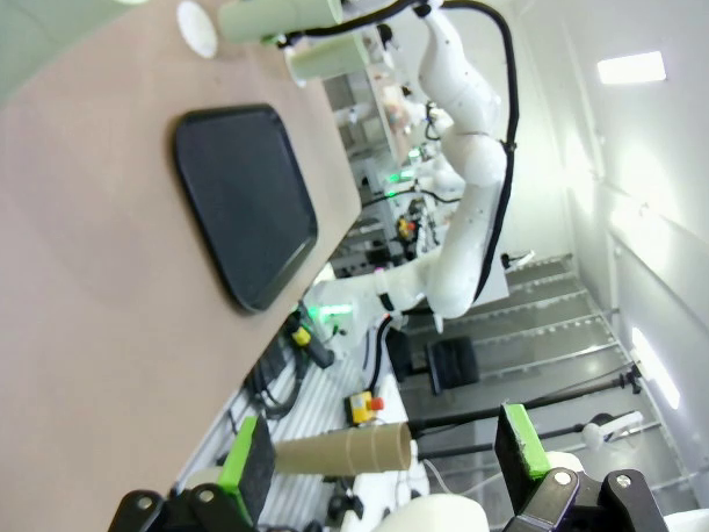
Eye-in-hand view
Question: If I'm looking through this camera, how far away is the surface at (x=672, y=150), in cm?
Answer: 251.7

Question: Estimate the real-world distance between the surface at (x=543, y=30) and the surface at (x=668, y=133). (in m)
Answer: 2.393

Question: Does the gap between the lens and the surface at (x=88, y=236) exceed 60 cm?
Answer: Nope.

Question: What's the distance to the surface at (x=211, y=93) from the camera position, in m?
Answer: 0.531

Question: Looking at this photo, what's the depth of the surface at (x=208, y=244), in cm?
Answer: 46.5

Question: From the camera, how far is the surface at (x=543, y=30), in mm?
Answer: 4116

